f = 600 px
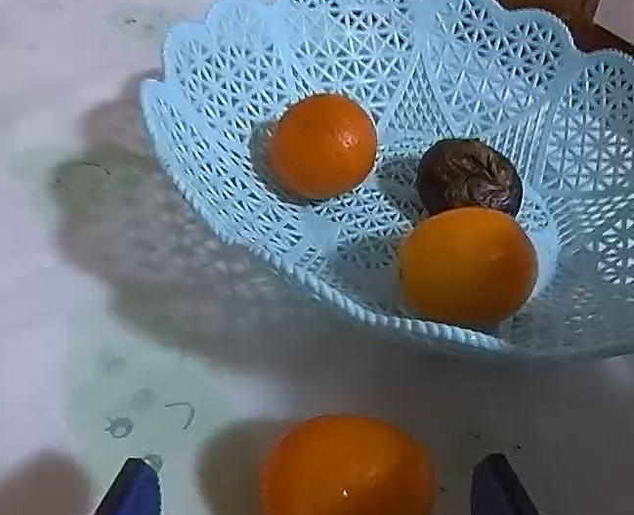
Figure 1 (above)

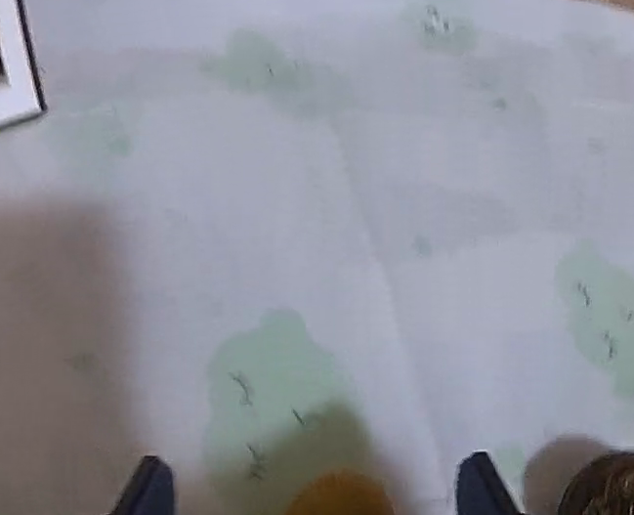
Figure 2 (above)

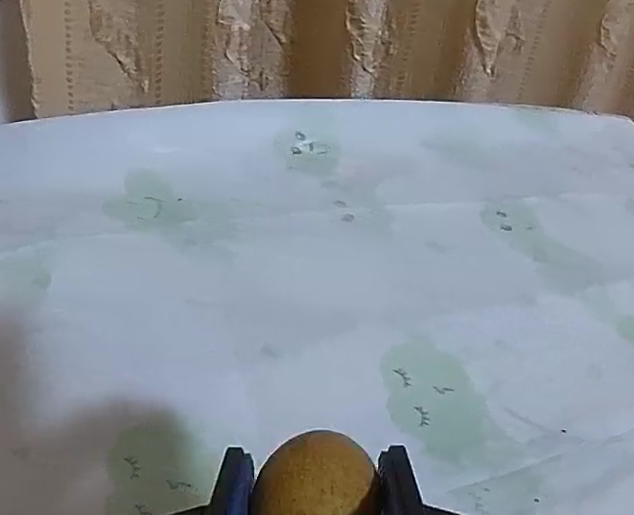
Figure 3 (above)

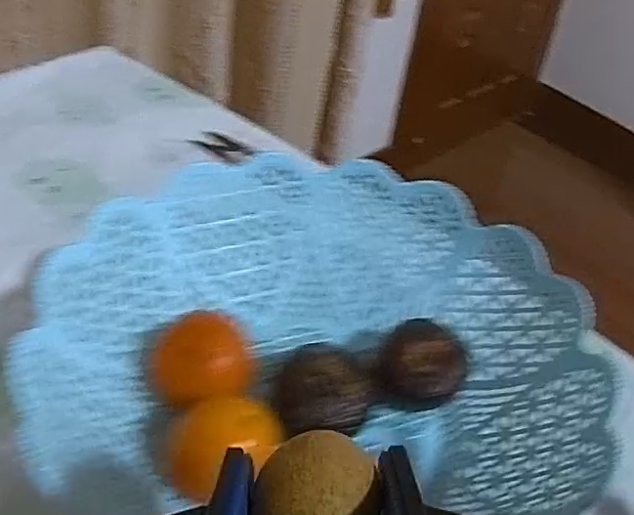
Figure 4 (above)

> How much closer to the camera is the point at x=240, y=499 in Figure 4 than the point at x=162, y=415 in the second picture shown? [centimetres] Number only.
5.6
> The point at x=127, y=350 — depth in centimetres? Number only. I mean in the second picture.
17.0
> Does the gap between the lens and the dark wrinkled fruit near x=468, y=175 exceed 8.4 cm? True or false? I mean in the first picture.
true
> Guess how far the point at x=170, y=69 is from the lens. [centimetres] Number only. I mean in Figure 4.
83.0
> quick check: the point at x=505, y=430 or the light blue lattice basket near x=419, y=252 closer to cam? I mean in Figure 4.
point at x=505, y=430
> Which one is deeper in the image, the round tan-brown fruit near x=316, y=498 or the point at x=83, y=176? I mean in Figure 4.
point at x=83, y=176
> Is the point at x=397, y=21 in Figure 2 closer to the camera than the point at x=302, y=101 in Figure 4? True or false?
true
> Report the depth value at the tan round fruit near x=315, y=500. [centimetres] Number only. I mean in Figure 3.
10.7
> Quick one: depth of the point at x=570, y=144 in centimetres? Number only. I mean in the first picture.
25.4
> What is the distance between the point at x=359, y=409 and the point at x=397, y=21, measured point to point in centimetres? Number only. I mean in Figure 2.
24.9
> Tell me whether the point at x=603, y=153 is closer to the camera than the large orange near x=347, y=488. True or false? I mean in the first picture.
false
